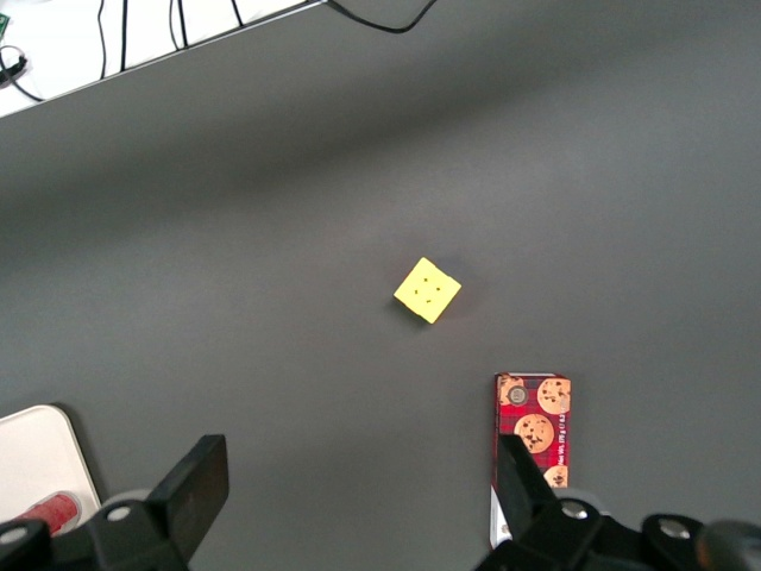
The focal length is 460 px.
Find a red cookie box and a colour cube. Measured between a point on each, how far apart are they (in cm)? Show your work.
Red cookie box: pixel (532, 434), depth: about 55.1 cm
Colour cube: pixel (429, 290), depth: about 53.6 cm
Offset in the image plane: about 21.4 cm
Depth offset = 55.1 - 53.6 = 1.5 cm
Total distance = sqrt(offset in the image plane^2 + depth offset^2) = sqrt(21.4^2 + 1.5^2) = 21.5 cm
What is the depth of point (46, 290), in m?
0.593
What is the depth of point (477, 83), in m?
0.587
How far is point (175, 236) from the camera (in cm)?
59.1
